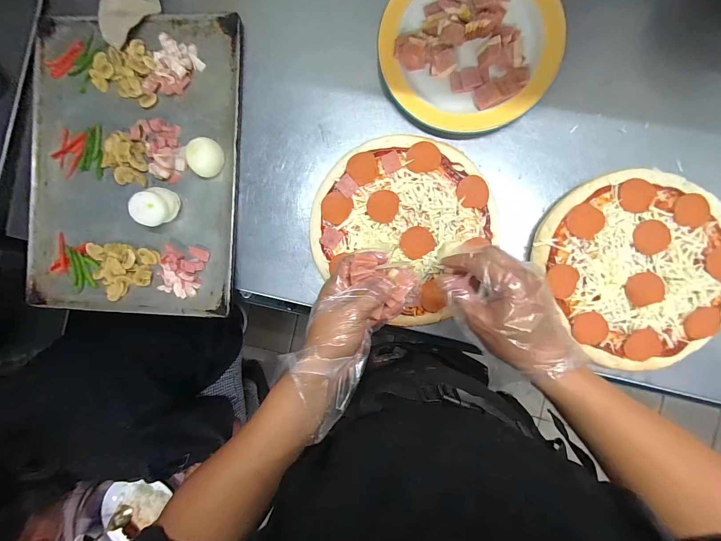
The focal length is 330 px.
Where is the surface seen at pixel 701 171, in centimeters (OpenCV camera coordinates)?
(46.2, -13.4, 46.5)

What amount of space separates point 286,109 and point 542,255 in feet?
1.391

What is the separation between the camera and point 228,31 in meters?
0.499

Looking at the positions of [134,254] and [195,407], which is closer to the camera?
[134,254]

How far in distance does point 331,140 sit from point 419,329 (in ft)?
1.011

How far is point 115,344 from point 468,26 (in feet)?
2.791

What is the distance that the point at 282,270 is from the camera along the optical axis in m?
0.498

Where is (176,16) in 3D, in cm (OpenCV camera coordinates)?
(-28.4, -39.2, 51.2)

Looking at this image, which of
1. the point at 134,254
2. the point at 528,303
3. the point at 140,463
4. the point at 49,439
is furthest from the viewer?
the point at 140,463

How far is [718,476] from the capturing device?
0.275m

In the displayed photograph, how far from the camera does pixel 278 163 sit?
50.1cm

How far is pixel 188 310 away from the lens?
501 mm

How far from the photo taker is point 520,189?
0.484 m

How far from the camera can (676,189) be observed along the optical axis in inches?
17.65

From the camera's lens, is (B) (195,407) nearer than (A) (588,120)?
No

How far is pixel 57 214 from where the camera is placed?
523mm

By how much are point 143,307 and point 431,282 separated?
1.415 feet

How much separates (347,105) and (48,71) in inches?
20.10

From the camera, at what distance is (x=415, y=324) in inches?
18.52

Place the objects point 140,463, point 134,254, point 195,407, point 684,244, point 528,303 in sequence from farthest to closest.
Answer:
point 195,407 > point 140,463 > point 134,254 > point 684,244 > point 528,303

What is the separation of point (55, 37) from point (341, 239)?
0.592m

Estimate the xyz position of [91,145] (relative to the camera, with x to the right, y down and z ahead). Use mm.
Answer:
(-435, -202, 528)

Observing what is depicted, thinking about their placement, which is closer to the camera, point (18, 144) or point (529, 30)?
point (529, 30)
